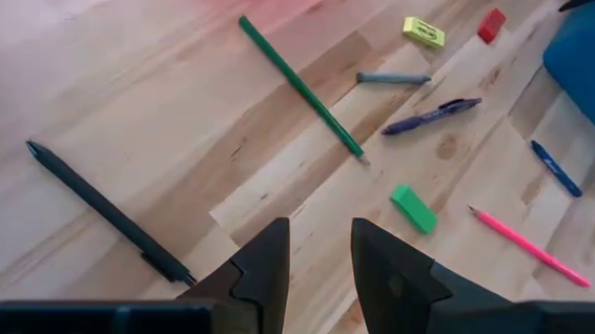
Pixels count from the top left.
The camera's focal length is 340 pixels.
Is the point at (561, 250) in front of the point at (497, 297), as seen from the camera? Nope
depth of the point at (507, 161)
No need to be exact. 381 millimetres
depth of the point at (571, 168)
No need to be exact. 417 millimetres
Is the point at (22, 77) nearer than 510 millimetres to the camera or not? Yep
